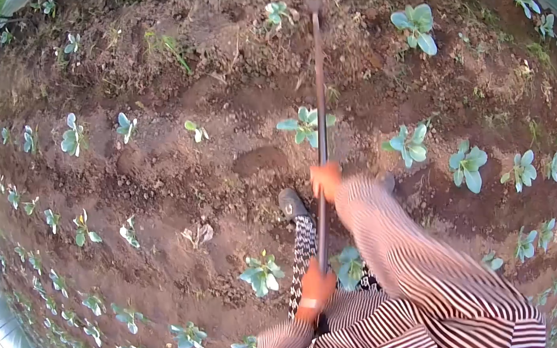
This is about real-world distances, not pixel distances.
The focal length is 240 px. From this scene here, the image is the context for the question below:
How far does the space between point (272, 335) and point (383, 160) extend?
886 mm

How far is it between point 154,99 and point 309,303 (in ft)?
3.96

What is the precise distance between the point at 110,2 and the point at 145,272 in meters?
1.76

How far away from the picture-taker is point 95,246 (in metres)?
1.30

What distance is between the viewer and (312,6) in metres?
0.93

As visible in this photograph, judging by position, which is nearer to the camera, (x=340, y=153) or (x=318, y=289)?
(x=318, y=289)

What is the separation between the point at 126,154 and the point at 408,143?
1444mm

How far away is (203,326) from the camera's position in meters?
1.25

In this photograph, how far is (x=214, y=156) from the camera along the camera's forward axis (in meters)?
1.12

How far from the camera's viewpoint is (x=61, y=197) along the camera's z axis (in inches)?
49.18

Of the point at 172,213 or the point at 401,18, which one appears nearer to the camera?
the point at 401,18

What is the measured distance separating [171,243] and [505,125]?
2.07 meters

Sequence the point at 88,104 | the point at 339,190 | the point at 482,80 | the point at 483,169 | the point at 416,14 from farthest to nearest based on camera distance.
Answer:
the point at 88,104 > the point at 483,169 > the point at 482,80 > the point at 416,14 > the point at 339,190

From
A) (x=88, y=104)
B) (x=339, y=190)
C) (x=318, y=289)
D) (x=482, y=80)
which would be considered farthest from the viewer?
(x=88, y=104)

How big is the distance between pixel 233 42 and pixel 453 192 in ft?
4.46

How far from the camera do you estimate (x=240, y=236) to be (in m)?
1.20

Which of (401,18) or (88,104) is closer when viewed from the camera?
(401,18)

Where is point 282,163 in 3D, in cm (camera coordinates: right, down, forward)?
(1.7, -4.9, 112.7)

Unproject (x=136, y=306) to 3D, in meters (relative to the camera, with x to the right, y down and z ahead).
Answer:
(-1.009, 0.960, 1.324)

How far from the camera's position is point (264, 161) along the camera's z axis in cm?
113.2

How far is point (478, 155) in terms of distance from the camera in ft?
2.83

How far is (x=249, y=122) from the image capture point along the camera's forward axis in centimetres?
110.5

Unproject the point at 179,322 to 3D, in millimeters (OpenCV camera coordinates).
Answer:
(-628, 955, 1248)
